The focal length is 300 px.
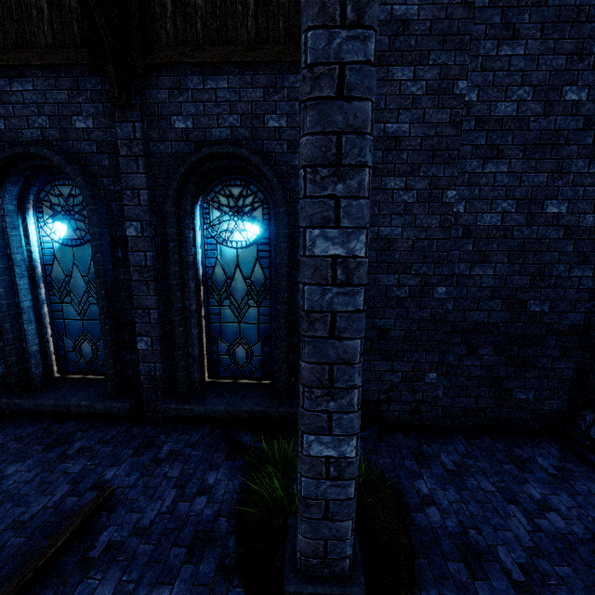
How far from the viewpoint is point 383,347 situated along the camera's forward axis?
5.09 m

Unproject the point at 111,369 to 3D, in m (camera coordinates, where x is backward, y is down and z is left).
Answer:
(-5.12, 1.24, 3.21)

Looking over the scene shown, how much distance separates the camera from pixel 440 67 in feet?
14.0

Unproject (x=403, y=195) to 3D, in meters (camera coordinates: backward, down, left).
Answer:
(-4.61, -1.58, -1.63)

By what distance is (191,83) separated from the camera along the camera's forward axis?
444cm

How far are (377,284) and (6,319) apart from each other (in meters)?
6.28

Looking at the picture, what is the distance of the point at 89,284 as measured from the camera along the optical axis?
5.52m

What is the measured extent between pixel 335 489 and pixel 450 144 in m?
4.77

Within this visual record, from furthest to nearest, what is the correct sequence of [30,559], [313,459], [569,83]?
1. [569,83]
2. [30,559]
3. [313,459]

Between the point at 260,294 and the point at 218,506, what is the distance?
3.19 m

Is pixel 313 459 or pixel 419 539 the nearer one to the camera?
pixel 313 459

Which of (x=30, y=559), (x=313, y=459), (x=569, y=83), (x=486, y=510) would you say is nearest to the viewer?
(x=313, y=459)

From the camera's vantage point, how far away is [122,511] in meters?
3.75

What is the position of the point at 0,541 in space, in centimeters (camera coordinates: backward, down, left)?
(-337, 277, 337)

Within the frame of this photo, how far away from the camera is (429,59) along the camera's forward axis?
13.9 feet

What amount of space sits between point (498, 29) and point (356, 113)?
13.7 feet

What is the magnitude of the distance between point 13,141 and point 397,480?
7.83 metres

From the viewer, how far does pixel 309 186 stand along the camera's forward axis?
6.55ft

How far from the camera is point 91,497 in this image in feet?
13.0

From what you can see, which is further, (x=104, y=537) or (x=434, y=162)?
(x=434, y=162)

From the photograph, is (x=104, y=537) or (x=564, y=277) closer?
(x=104, y=537)

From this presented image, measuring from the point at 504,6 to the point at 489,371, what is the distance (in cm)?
538

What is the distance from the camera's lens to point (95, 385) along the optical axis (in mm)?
5582
